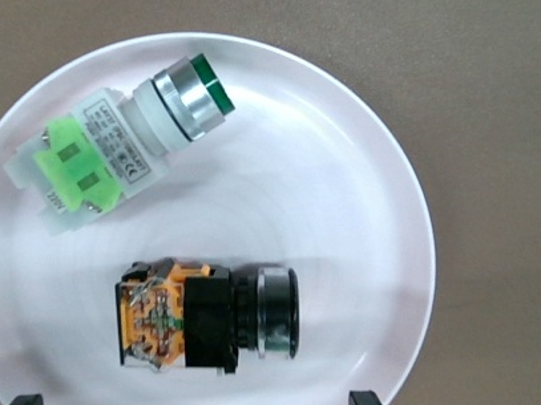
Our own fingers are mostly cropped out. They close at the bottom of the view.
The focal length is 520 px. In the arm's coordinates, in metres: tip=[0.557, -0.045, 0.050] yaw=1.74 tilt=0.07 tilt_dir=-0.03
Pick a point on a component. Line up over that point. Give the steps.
Component: pixel (188, 315)
Where the gripper would land: (201, 363)
Gap right in the image ≈ -0.005 m
Gap up in the image ≈ 0.019 m
Image right, in the arm's axes = (cos(yaw), sin(yaw)) = (cos(1.74), sin(1.74)) = (-0.168, 0.986)
Image up, in the arm's axes = (-sin(yaw), cos(yaw)) = (-0.986, -0.168)
Move = gap right × image right + gap up × image up = -0.005 × (-0.168, 0.986) + 0.019 × (-0.986, -0.168) = (-0.018, -0.008) m
Target = tip + move = (0.557, -0.045) + (-0.018, -0.008) = (0.539, -0.053) m
Distance to move = √((-0.018)² + (-0.008)²) = 0.01970 m
Lined up before moving (within 0.02 m)? 0.01970 < 0.02, so yes
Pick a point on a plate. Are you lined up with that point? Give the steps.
Plate: pixel (302, 185)
Where the gripper would land: (201, 363)
Gap right in the image ≈ 0.040 m
Gap up in the image ≈ 0.062 m
Image right, in the arm's axes = (cos(yaw), sin(yaw)) = (cos(1.74), sin(1.74)) = (-0.168, 0.986)
Image up, in the arm's axes = (-sin(yaw), cos(yaw)) = (-0.986, -0.168)
Move = gap right × image right + gap up × image up = 0.040 × (-0.168, 0.986) + 0.062 × (-0.986, -0.168) = (-0.068, 0.029) m
Target = tip + move = (0.557, -0.045) + (-0.068, 0.029) = (0.489, -0.016) m
Distance to move = √((-0.068)² + 0.029²) = 0.074 m
Lined up (within 0.02 m)? 0.074 ≥ 0.02, so no
